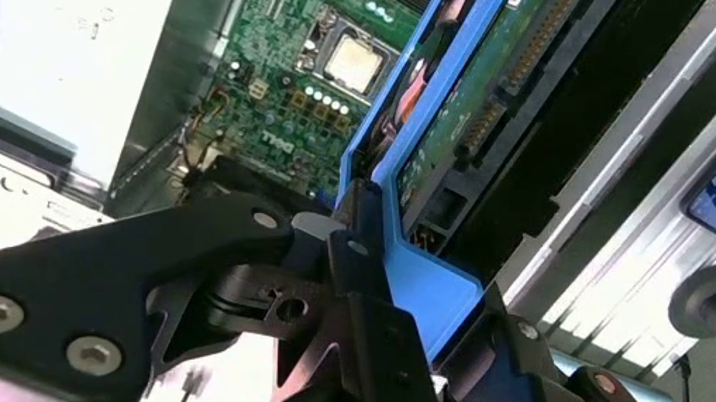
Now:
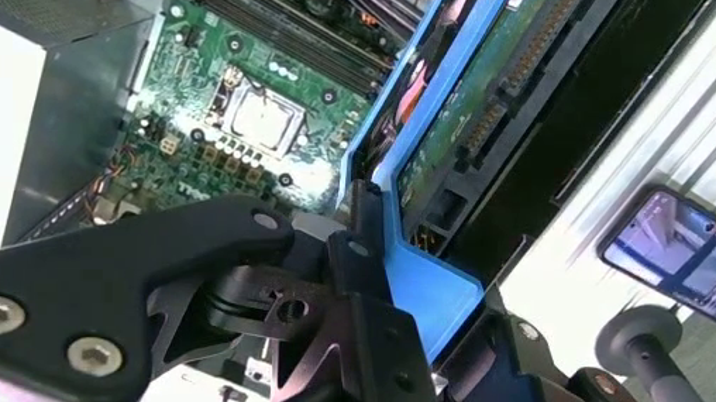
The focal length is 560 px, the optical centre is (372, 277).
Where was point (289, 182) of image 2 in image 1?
hidden
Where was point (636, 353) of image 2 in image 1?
[714, 312]
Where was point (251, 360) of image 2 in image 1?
hidden
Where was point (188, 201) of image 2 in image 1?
[270, 150]
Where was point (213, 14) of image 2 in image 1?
out of view
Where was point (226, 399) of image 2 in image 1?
hidden
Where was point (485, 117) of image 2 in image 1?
moved
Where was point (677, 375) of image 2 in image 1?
out of view
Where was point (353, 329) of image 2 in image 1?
on the gripper
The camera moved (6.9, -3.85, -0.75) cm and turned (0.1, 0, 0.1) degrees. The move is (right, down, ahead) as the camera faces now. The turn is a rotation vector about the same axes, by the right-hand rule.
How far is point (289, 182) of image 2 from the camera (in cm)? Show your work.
Match in image 1: hidden, so can't triangulate
Depth ≈ 44.3 cm
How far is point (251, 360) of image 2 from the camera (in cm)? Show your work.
Match in image 1: hidden, so can't triangulate
Depth ≈ 39.0 cm
